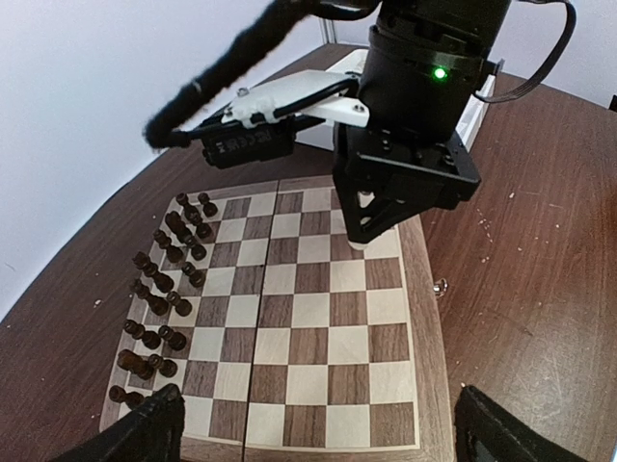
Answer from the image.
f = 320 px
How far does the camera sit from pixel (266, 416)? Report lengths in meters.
0.206
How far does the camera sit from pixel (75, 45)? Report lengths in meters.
0.332
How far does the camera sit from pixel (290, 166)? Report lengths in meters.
0.416
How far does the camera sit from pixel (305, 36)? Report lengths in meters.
0.694
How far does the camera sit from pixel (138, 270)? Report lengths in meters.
0.349
